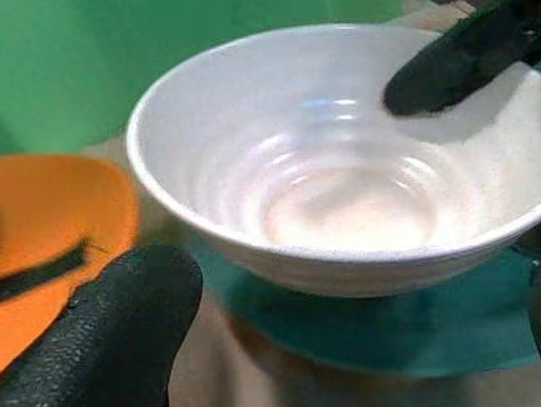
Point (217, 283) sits 0.207 m from the camera.
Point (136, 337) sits 0.073 m from the camera.
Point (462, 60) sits 0.206 m from the camera.
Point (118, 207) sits 0.224 m from the camera.
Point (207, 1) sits 0.360 m from the camera.
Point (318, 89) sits 0.255 m from the camera.
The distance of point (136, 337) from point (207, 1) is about 0.325 m.
